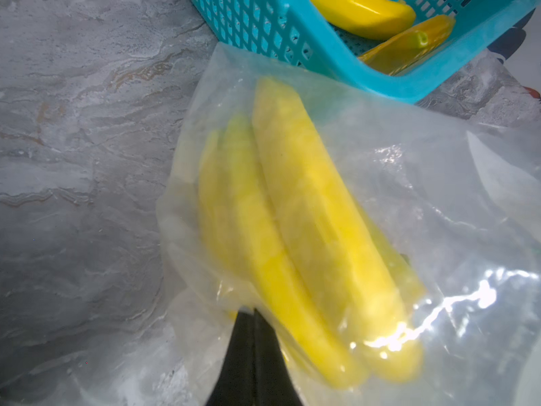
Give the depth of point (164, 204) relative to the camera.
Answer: 15.4 centimetres
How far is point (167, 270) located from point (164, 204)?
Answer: 4.1 centimetres
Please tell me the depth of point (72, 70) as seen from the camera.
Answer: 15.4 centimetres
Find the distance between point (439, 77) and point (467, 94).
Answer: 27.3 centimetres
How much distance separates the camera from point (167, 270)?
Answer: 14.6 centimetres
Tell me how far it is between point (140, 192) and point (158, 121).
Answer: 5.4 centimetres
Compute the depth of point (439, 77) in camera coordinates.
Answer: 12.4 centimetres
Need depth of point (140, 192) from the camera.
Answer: 15.1 centimetres
